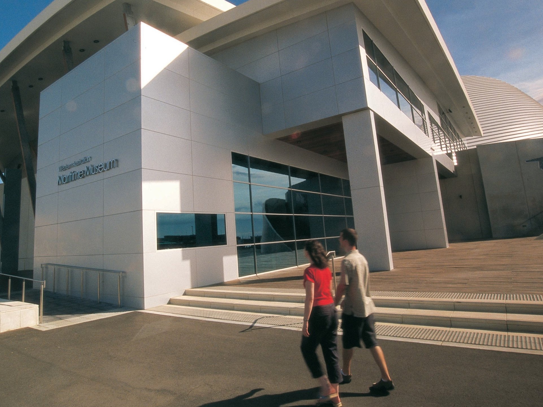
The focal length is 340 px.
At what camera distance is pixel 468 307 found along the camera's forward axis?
19.5 feet

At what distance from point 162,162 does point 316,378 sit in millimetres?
7881

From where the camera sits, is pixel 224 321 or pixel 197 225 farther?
pixel 197 225

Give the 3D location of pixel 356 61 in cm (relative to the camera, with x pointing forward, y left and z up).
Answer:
(1182, -290, 490)

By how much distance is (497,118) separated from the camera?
44.2 meters

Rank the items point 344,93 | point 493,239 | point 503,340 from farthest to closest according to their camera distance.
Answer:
point 493,239, point 344,93, point 503,340

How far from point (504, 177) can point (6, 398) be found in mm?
28362

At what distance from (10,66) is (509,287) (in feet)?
72.7

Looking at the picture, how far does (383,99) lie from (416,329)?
10049 millimetres

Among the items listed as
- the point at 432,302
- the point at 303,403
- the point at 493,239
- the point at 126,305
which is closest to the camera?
the point at 303,403

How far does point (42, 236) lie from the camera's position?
12.4m

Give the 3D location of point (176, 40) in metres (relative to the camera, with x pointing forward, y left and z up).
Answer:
(10.77, 3.13, 5.32)

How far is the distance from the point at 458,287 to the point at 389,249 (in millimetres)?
3844

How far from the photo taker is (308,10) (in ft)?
41.4

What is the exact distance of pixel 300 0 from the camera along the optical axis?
12.2 metres

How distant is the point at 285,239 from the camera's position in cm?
1411

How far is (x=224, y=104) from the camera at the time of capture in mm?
12251

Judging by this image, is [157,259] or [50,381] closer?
[50,381]

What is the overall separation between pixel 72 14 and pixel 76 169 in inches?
304

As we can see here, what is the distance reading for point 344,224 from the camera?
19.1m

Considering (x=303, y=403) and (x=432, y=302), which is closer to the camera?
(x=303, y=403)

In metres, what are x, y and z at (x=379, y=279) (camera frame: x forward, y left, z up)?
(9.29, -2.91, -2.07)

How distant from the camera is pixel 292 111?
1319cm
